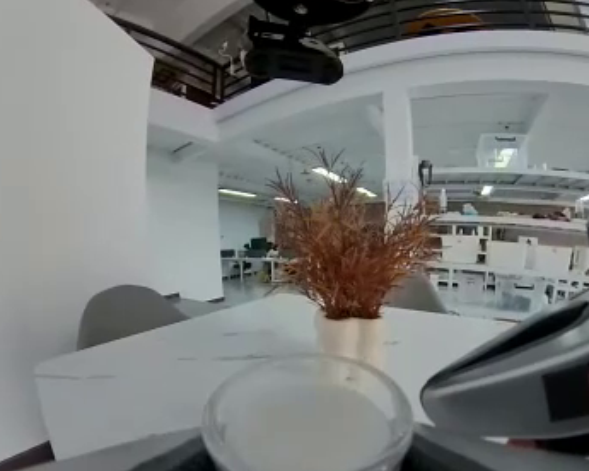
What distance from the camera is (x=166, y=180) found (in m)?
4.070

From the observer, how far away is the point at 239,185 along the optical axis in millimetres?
5112

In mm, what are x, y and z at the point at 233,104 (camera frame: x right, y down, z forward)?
(-785, -1712, 3267)

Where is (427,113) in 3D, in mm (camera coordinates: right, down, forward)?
(1619, -1586, 2979)

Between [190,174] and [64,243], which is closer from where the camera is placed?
[64,243]

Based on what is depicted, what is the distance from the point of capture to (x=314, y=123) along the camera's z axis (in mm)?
3609

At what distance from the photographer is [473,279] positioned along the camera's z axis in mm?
2061

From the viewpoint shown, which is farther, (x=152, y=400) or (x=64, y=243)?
(x=64, y=243)

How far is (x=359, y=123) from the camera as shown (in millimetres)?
3466

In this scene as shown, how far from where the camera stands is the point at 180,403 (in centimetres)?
22.7

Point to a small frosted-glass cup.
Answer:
[308, 456]

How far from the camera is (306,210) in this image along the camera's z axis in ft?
0.961

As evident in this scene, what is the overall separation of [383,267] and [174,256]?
4428mm

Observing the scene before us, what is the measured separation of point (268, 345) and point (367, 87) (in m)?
2.607

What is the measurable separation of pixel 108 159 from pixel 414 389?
4.768 ft

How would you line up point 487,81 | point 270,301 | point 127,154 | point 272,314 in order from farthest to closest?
point 487,81 > point 127,154 > point 270,301 > point 272,314

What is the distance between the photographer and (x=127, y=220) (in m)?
1.194

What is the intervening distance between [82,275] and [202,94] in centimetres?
356.1
